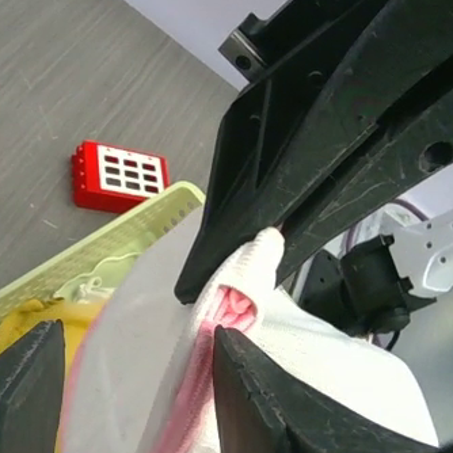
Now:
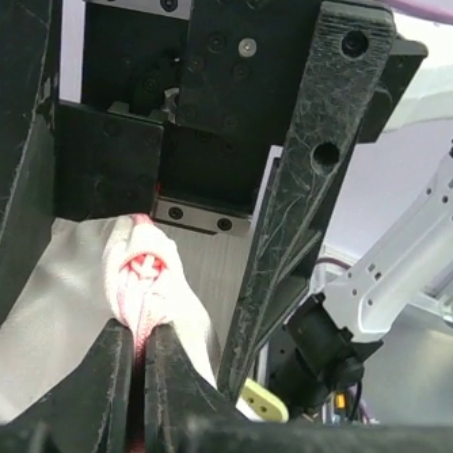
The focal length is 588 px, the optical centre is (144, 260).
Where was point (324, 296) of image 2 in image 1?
[393, 240]
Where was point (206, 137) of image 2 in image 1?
moved
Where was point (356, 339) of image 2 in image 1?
[413, 292]
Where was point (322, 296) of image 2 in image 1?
[390, 239]
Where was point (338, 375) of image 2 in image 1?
[381, 321]
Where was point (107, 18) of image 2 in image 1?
moved
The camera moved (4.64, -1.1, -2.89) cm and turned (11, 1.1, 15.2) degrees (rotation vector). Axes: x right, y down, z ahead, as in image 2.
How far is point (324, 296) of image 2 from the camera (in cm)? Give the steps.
Same point in image 1: (393, 240)
Lens distortion: small
Corrected for the turn = (393, 240) rotated by (-11, -1.1, -15.2) degrees = (381, 289)
Shift in x = 381 - 324 = 57 px
Pixels from centre = 381 - 144 = 237 px
Depth = (focal length * move right - pixels from centre * move ahead) / shift = (588 * 4.64 - 237 * (-2.89)) / 57 = (2728.32 - (-684.93)) / 57 = 3413.25 / 57 = 59.9 cm
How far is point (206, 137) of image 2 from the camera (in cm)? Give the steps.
Same point in image 1: it moved, so can't triangulate
Estimated depth: about 22.2 cm
